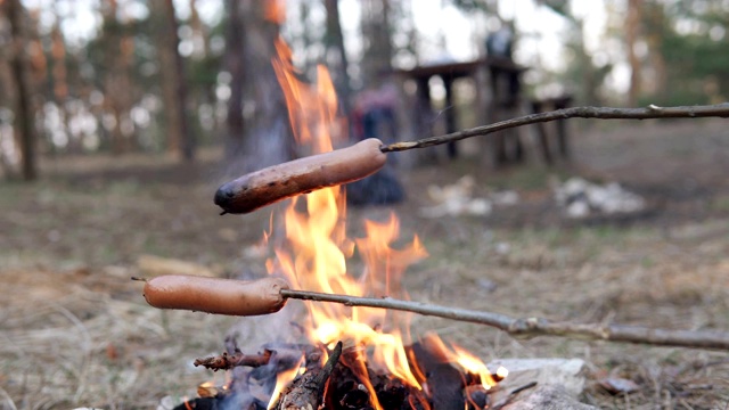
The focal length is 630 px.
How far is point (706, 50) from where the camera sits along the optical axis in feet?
82.8

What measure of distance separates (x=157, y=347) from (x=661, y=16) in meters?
33.7

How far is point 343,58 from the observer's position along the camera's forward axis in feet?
32.4

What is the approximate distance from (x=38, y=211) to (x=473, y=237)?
6180mm

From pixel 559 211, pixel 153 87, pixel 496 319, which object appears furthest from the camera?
pixel 153 87

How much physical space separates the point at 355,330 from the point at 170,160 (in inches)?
689

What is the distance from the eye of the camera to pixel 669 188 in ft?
32.9

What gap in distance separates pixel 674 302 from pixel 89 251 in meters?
5.42

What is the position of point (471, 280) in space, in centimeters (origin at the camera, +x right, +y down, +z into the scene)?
(83, 59, 494)

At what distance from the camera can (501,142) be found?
40.6ft

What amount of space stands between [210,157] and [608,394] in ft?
56.5

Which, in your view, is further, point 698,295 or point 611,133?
point 611,133

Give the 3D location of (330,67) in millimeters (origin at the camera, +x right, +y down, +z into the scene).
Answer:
(-525, -2146, 9922)

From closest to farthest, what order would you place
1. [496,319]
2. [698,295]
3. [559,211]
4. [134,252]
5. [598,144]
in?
[496,319], [698,295], [134,252], [559,211], [598,144]

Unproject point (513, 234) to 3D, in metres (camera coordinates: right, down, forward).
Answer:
(1.66, 0.32, 7.09)

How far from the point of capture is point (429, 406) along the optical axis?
2037 millimetres

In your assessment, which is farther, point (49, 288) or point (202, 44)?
point (202, 44)

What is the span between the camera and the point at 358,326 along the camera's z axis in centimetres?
222

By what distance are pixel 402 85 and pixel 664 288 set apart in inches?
378

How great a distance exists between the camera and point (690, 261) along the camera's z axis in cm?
516

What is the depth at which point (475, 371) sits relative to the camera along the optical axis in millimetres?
2229

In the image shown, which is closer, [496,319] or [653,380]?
[496,319]

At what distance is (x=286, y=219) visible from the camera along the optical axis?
7.95 feet
